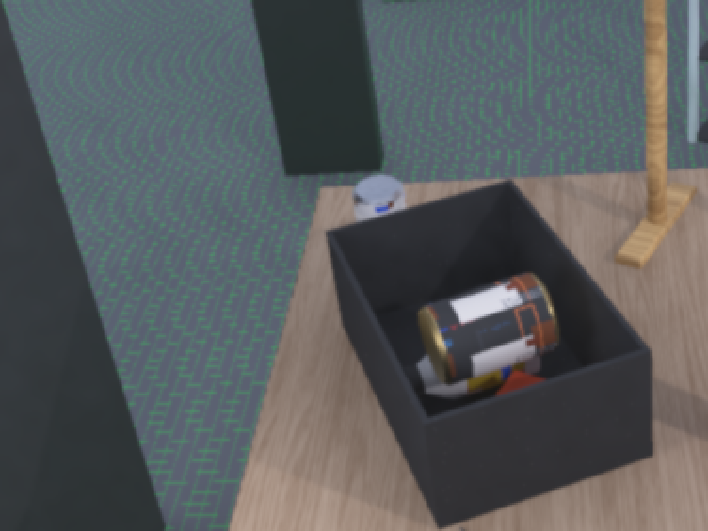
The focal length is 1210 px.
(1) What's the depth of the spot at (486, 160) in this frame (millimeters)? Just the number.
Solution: 2663
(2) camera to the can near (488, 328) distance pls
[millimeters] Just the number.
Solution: 1059
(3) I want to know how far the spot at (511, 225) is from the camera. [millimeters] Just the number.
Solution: 1258
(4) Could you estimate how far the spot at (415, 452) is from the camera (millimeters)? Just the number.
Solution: 1041
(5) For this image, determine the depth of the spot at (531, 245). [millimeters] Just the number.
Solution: 1211
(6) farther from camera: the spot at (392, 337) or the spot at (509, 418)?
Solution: spot at (392, 337)
